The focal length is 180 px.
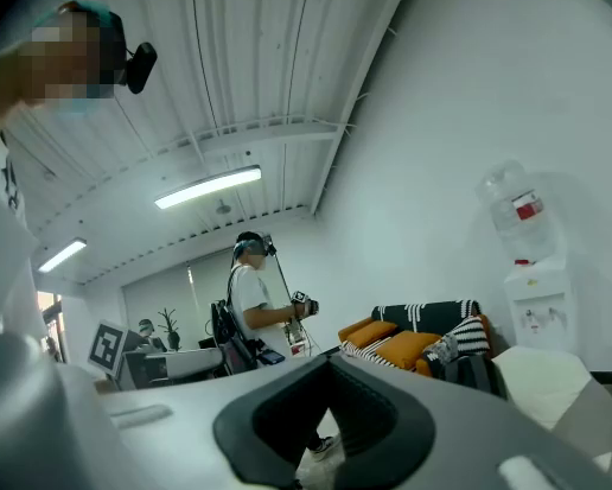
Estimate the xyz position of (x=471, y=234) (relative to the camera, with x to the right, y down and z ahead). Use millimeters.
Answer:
(1075, -104, 891)

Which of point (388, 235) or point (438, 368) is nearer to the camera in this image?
point (438, 368)

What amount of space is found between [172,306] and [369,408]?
4.044 metres

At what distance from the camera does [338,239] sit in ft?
9.915

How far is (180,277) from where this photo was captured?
10.435 ft

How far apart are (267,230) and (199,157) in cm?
207.9

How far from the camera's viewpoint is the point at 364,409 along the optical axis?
0.060 meters

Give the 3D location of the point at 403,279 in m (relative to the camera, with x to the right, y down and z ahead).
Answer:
(1.012, 0.343, 1.653)

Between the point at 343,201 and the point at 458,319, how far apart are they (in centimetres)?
205.9

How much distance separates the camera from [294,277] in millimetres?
3305

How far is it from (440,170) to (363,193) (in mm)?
1048

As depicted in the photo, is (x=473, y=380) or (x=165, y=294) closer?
(x=473, y=380)

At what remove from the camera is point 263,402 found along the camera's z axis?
0.052 meters

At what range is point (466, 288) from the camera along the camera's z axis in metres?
0.971

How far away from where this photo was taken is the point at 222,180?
1770 mm

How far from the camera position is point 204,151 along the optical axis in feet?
5.266

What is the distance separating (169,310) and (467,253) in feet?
14.492

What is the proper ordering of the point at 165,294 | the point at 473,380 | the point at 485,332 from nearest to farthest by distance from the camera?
the point at 473,380 < the point at 485,332 < the point at 165,294

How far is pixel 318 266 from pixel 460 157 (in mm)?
2817

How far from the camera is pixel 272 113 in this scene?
1.644 meters

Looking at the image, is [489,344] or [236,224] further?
[236,224]

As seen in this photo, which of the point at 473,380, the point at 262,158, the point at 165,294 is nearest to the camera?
the point at 473,380

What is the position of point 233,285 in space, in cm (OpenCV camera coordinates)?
(-42.1, 22.2, 98.2)
